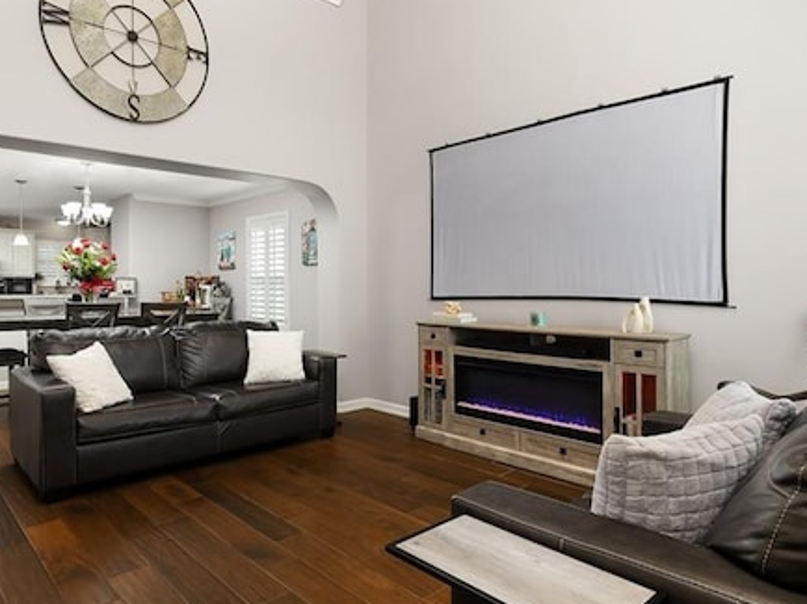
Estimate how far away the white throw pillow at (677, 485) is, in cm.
119.6
